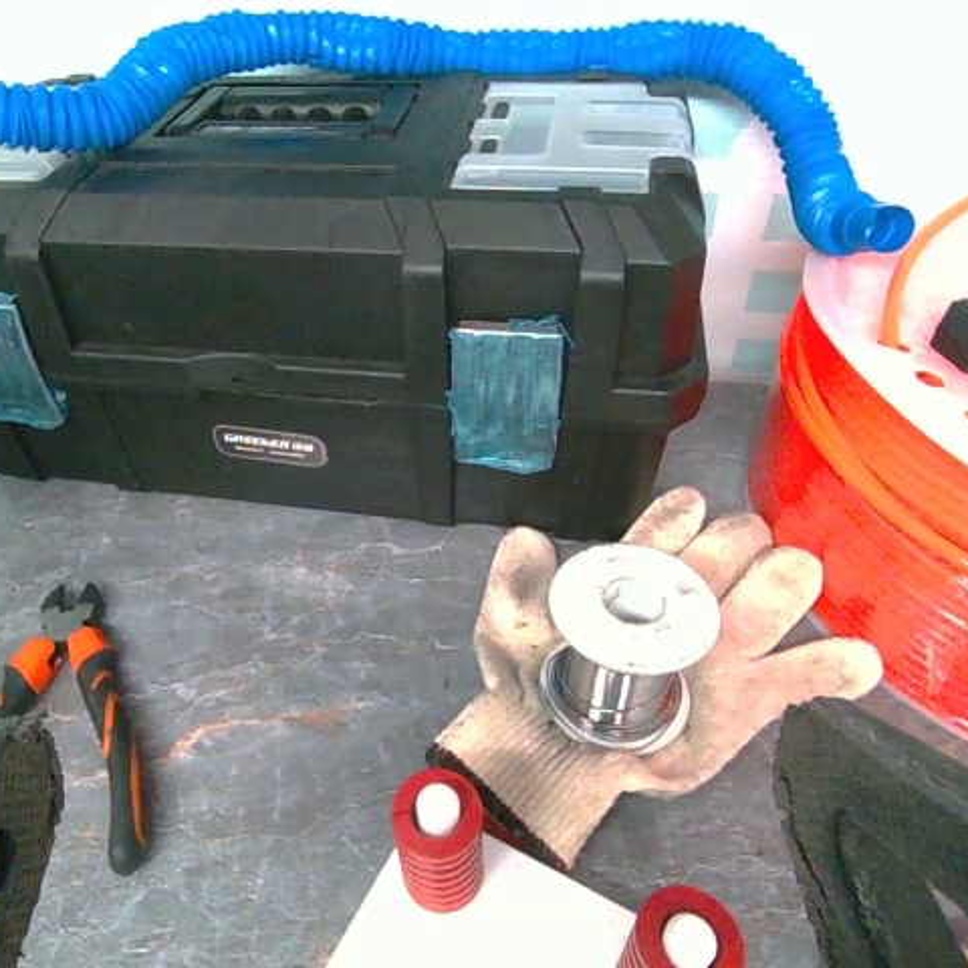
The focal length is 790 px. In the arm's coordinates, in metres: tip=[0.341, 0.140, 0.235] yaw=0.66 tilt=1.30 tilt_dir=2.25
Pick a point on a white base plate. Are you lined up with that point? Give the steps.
White base plate: at (529, 916)
Going straight down, the gripper lands: below the picture
Error right in the picture ≈ 0.034 m
Error up in the picture ≈ 0.049 m
Picture right, in the arm's axes = (cos(yaw), sin(yaw)) = (cos(0.66), sin(0.66)) = (0.790, 0.613)
Picture up, in the arm's axes = (-sin(yaw), cos(yaw)) = (-0.613, 0.790)
Move = error right · picture right + error up · picture up = 0.034 · (0.790, 0.613) + 0.049 · (-0.613, 0.790) = (-0.003, 0.060) m
Target = tip + move = (0.341, 0.140) + (-0.003, 0.060) = (0.338, 0.200) m
Length of the move = √((-0.003)² + 0.060²) = 0.060 m
Lined up (within 0.02 m)? 0.060 ≥ 0.02, so no
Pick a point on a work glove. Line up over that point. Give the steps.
Work glove: at (547, 785)
Going straight down, the gripper lands: below the picture
Error right in the picture ≈ 0.046 m
Error up in the picture ≈ 0.097 m
Picture right, in the arm's axes = (cos(yaw), sin(yaw)) = (cos(0.66), sin(0.66)) = (0.790, 0.613)
Picture up, in the arm's axes = (-sin(yaw), cos(yaw)) = (-0.613, 0.790)
Move = error right · picture right + error up · picture up = 0.046 · (0.790, 0.613) + 0.097 · (-0.613, 0.790) = (-0.023, 0.105) m
Target = tip + move = (0.341, 0.140) + (-0.023, 0.105) = (0.318, 0.245) m
Length of the move = √((-0.023)² + 0.105²) = 0.107 m
Lined up to begin with (within 0.02 m)? 0.107 ≥ 0.02, so no
